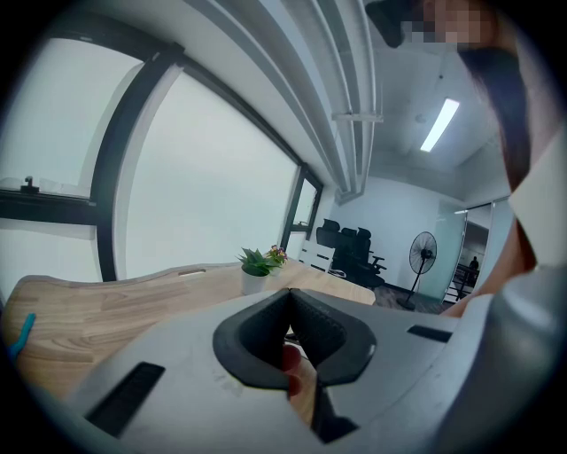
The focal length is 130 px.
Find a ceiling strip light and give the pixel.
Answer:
(440, 125)

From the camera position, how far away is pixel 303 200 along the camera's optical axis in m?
2.072

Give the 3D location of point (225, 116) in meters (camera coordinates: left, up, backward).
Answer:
(0.413, 0.751, -0.728)

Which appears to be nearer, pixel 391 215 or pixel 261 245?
pixel 261 245

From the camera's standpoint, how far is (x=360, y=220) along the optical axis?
2.881 meters

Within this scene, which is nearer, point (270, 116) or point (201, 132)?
point (201, 132)

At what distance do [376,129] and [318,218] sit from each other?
2.267 meters

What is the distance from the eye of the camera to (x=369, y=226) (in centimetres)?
276.4

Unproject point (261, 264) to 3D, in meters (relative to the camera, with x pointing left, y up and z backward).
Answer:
(0.081, -0.137, -0.448)

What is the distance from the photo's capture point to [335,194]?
2.413 meters

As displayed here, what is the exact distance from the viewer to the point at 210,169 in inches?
30.95

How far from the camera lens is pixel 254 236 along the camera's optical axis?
135.1 cm

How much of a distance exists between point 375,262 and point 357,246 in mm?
467

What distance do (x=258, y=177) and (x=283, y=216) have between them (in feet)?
2.208

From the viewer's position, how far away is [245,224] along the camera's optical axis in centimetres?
120.8

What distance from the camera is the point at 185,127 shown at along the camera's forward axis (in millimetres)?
557

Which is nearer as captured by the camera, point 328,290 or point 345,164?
point 328,290

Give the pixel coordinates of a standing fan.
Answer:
(424,260)

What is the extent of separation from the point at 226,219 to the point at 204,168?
41.6cm
